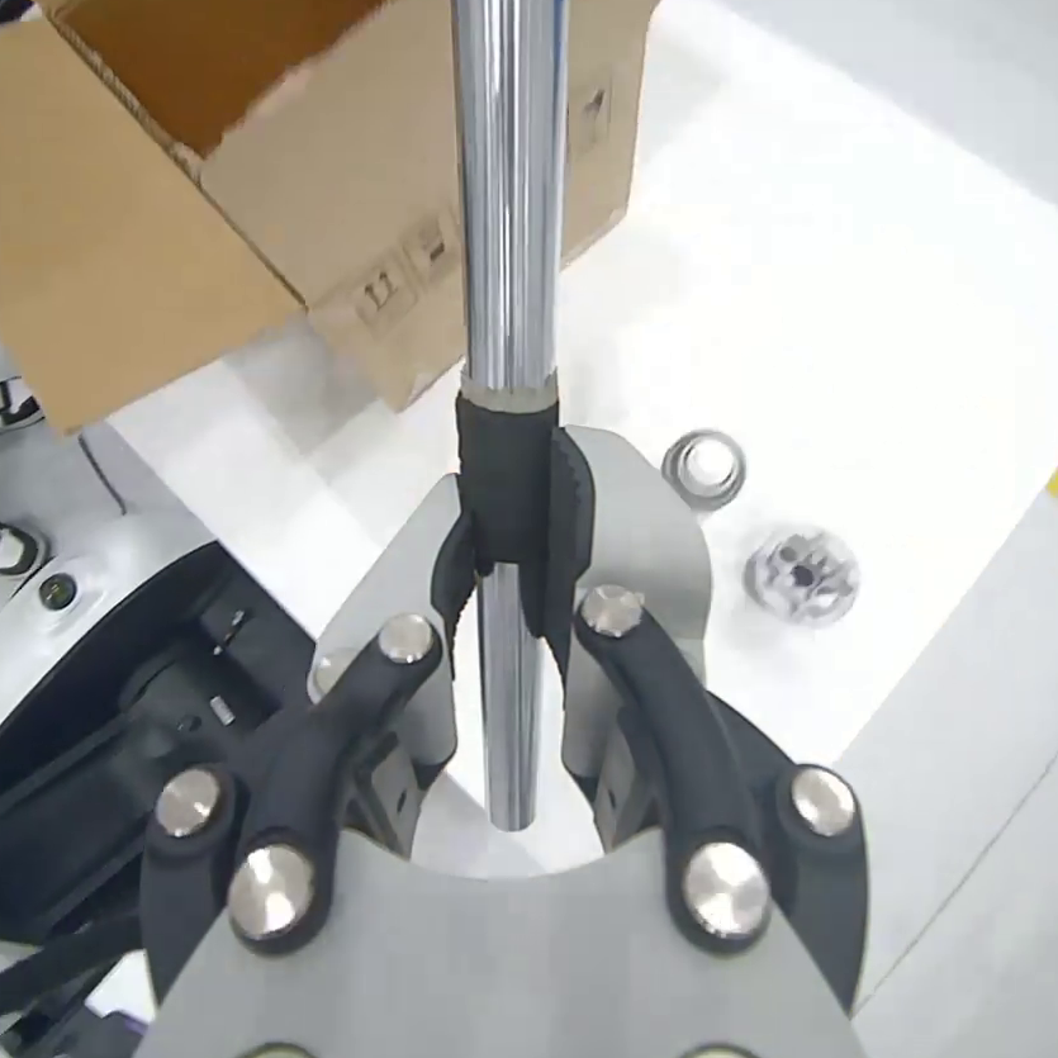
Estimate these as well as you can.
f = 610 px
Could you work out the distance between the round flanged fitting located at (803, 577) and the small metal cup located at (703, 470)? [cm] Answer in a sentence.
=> Taking depth into account, the round flanged fitting located at (803, 577) and the small metal cup located at (703, 470) are 9.5 cm apart.
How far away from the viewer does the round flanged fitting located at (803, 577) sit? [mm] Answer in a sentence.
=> The distance from the camera to the round flanged fitting located at (803, 577) is 348 mm.
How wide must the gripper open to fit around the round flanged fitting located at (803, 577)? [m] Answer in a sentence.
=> For the round flanged fitting located at (803, 577), the width is 0.058 m.
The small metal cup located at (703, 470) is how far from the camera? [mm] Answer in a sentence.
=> The z-distance from the camera to the small metal cup located at (703, 470) is 321 mm.
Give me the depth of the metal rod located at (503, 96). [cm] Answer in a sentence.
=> The distance from the camera to the metal rod located at (503, 96) is 8.2 cm.
